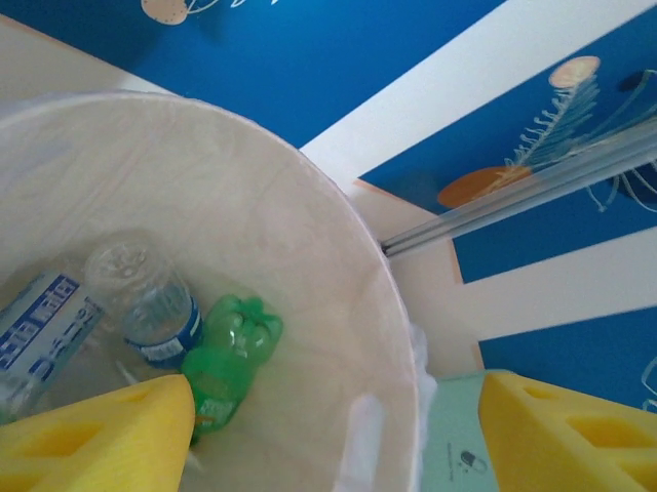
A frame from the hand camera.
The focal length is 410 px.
From the viewpoint of this photo, the surface at [316, 283] is 0.315 meters away.
From the viewpoint of this photo, the surface at [58, 242] is 0.278 meters away.
From the viewpoint of this photo, the surface at [164, 170] is 0.252 meters away.
From the viewpoint of this photo, the surface at [441, 157] is 0.608 meters away.
From the viewpoint of this photo, the surface at [500, 40] is 0.413 meters away.
